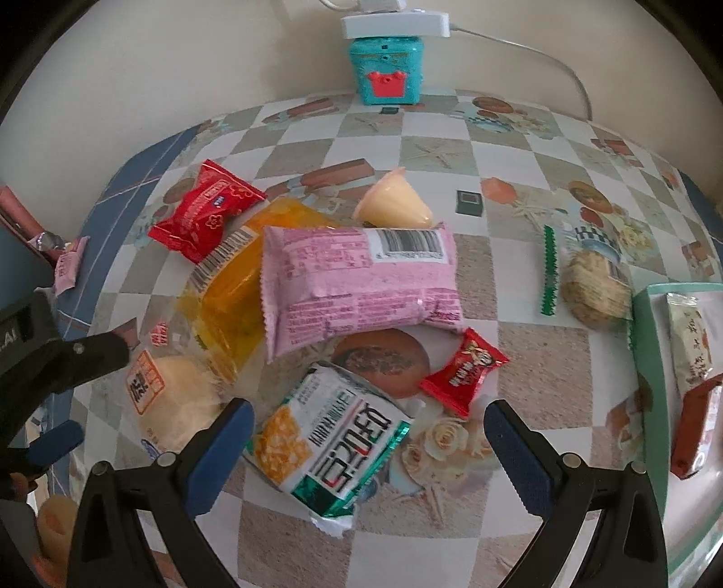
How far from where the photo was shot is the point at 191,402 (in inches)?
4.34

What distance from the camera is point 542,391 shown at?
12.6cm

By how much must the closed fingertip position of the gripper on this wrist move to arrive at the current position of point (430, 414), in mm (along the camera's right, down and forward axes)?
(31, 12, 2)

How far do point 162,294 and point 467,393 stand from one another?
0.231 m

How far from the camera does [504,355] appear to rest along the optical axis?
132mm

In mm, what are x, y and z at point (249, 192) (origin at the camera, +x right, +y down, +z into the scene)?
(-94, -101, 192)

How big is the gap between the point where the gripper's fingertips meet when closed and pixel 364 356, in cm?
2.4

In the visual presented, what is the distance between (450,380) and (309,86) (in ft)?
1.341

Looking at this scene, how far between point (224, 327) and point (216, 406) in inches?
1.66

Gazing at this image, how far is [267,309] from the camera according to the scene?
115mm

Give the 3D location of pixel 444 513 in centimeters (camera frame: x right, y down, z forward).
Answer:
(3.9, 9.8, 11.0)

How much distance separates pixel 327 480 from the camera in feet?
0.331

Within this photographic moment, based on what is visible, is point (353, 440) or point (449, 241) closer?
point (353, 440)

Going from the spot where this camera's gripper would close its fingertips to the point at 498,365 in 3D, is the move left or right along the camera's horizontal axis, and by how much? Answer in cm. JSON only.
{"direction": "right", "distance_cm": 6.4}

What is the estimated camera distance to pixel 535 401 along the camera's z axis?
0.125 meters

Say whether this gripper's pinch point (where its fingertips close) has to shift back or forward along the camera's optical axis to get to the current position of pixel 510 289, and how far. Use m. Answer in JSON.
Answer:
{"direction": "forward", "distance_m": 0.022}

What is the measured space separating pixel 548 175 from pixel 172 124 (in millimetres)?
579

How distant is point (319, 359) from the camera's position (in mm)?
149

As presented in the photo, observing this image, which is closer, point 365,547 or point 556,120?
point 365,547

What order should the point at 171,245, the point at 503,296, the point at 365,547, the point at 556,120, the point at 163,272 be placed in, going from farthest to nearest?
1. the point at 556,120
2. the point at 163,272
3. the point at 171,245
4. the point at 503,296
5. the point at 365,547

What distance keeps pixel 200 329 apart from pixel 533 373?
18.4 centimetres

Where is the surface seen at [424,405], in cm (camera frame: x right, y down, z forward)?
(3.0, 4.4, 13.4)

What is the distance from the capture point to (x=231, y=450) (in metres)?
0.082

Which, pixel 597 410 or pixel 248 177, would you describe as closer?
pixel 597 410

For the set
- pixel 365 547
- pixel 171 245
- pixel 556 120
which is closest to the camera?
pixel 365 547

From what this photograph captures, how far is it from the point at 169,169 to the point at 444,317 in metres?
0.398

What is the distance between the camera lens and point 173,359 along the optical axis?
0.393 feet
